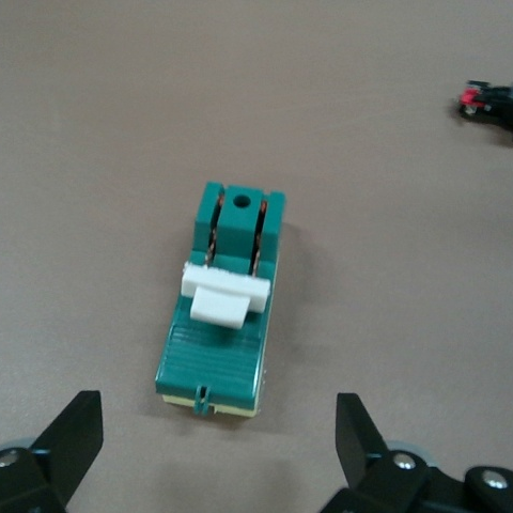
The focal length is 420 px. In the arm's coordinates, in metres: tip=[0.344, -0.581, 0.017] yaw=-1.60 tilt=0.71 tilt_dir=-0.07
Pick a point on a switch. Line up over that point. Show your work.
Switch: at (223, 300)
Where the gripper would land: (220, 434)
Offset right in the picture ≈ 0.002 m
Offset up in the picture ≈ 0.043 m
Picture right, in the arm's axes = (cos(yaw), sin(yaw)) = (cos(-1.60), sin(-1.60)) = (-0.029, -1.000)
Picture up, in the arm's axes = (-sin(yaw), cos(yaw)) = (1.000, -0.029)
Move = offset right * picture right + offset up * picture up = 0.002 * (-0.029, -1.000) + 0.043 * (1.000, -0.029) = (0.043, -0.003) m
New position = tip + move = (0.344, -0.581) + (0.043, -0.003) = (0.387, -0.584) m
Length of the move = sqrt(0.043^2 + (-0.003)^2) = 0.043 m
Lined up to begin with (within 0.02 m)? 0.043 >= 0.02, so no
